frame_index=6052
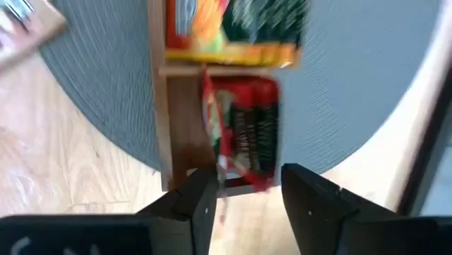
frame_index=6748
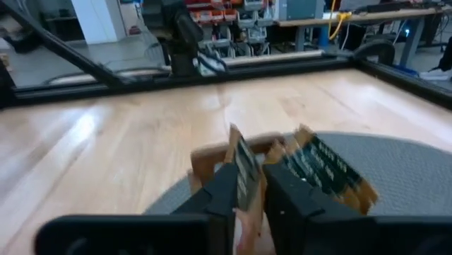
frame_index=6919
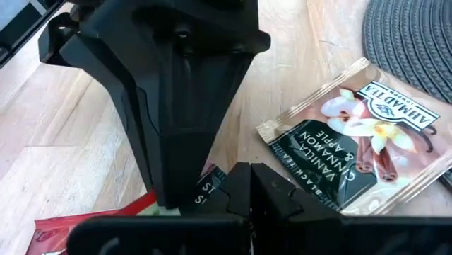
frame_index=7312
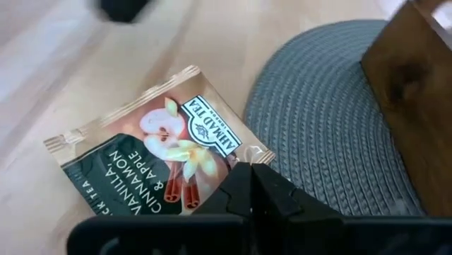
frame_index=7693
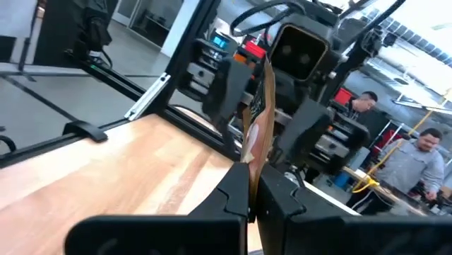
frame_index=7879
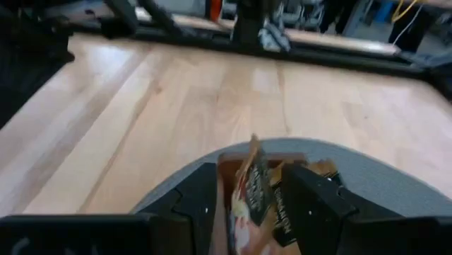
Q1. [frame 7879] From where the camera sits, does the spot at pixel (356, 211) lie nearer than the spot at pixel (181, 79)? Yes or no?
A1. Yes

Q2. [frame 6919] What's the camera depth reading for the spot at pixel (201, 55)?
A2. That's 0.103m.

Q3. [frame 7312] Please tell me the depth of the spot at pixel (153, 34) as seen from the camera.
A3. Estimated at 0.152m.

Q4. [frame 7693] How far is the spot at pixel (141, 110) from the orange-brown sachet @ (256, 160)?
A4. Looks like 0.472m.

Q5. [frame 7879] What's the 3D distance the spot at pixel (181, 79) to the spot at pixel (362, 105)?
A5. ~0.287m

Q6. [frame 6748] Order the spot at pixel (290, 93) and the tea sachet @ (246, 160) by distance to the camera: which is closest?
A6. Going with the tea sachet @ (246, 160).

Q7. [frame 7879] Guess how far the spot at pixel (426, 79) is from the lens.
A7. The spot at pixel (426, 79) sits about 0.439m away.

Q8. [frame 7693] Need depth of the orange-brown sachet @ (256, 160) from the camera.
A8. The camera is 0.098m from the orange-brown sachet @ (256, 160).

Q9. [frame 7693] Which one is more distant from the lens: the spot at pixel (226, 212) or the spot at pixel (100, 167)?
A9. I think the spot at pixel (100, 167).

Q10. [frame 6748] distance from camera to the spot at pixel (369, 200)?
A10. It's 0.099m away.

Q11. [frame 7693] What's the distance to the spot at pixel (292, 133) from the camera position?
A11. That's 0.183m.

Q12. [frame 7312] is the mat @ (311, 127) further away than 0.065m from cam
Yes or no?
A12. Yes

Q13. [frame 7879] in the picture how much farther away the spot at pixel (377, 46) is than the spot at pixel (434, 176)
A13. The spot at pixel (377, 46) sits 0.256m further back.

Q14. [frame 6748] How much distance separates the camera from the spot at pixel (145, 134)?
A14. The camera is 0.318m from the spot at pixel (145, 134).

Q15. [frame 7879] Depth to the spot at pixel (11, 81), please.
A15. That's 0.151m.

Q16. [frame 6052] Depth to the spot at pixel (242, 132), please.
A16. The depth is 0.134m.

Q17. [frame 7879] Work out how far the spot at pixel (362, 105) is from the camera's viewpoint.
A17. 0.358m or so.

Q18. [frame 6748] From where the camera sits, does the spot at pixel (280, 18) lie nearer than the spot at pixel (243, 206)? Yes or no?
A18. No

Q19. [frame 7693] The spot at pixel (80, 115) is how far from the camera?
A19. The spot at pixel (80, 115) sits about 2.012m away.

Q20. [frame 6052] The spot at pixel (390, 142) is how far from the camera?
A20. Its depth is about 0.287m.

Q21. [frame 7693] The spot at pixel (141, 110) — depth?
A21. 0.519m, roughly.

